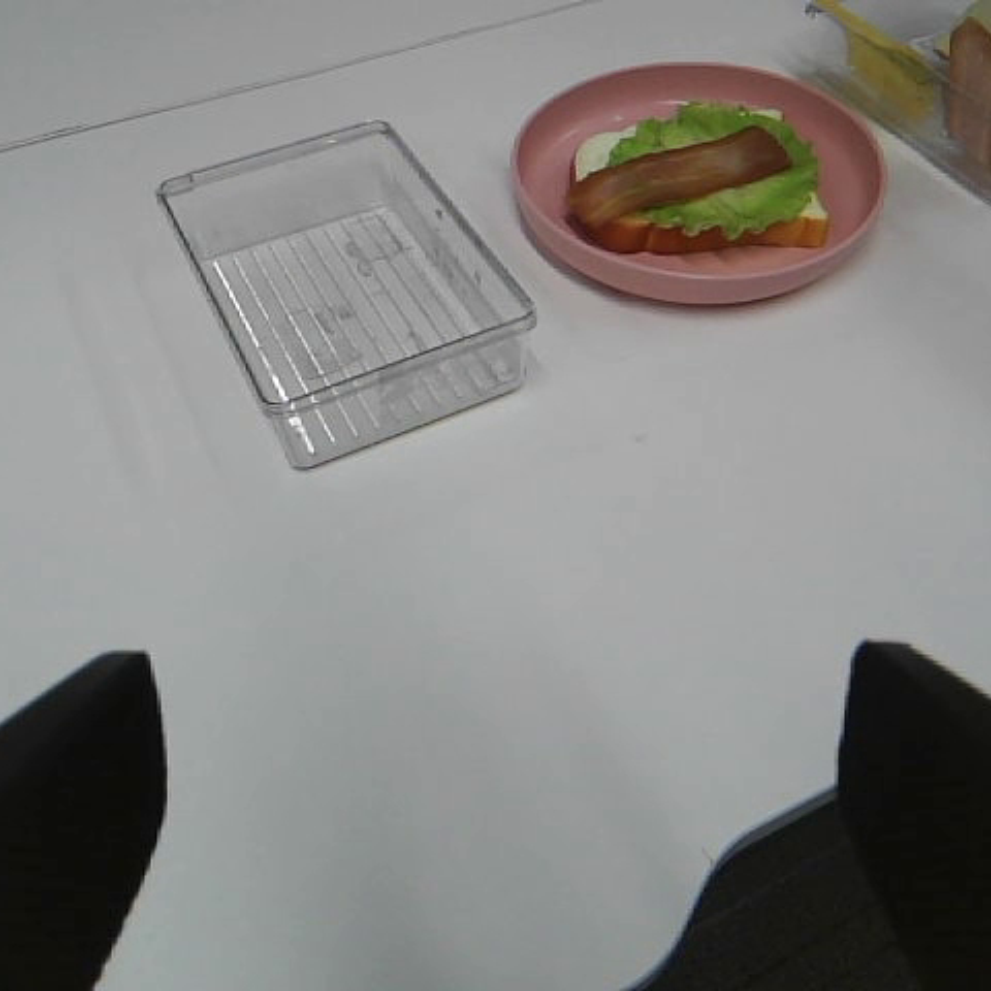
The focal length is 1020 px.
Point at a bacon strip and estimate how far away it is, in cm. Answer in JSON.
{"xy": [684, 174], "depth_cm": 55.3}
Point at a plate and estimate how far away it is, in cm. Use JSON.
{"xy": [612, 102], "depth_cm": 63.6}
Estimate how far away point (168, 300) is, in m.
0.554
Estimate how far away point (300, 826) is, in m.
0.362
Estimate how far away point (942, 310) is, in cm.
53.1
